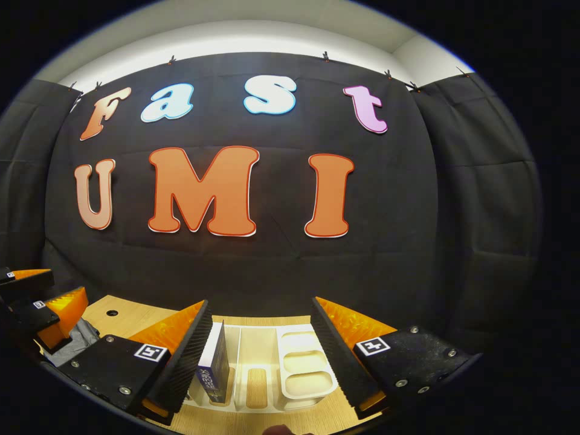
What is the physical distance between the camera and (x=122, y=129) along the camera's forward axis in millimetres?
458

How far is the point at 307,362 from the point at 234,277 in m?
0.418

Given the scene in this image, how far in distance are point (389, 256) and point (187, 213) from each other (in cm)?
75.7

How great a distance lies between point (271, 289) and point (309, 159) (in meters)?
0.508

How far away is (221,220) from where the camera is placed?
0.558m

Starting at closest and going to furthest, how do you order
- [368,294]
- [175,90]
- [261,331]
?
[261,331]
[175,90]
[368,294]

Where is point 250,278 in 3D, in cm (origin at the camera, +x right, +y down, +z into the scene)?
(-12.7, 23.4, 61.6)

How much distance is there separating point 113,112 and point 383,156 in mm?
1128

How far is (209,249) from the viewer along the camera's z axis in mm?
572

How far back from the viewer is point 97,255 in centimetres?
48.1

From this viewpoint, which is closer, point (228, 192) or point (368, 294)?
point (228, 192)

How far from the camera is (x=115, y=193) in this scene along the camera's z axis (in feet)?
1.551

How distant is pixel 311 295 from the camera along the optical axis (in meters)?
0.667

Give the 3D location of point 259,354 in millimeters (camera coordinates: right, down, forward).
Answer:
(-54, 379, 359)

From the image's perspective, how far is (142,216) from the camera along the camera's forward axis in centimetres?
51.0

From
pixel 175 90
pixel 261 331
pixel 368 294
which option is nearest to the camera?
pixel 261 331

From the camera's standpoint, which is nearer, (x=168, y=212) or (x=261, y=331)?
(x=261, y=331)

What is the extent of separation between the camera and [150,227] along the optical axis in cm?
52.0

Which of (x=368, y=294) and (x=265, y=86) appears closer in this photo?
(x=265, y=86)

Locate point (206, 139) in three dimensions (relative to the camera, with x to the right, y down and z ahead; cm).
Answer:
(-24.9, -28.0, 52.3)

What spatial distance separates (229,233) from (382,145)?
0.670 m

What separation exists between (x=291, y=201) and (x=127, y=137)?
657 millimetres

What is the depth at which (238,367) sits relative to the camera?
33.1cm
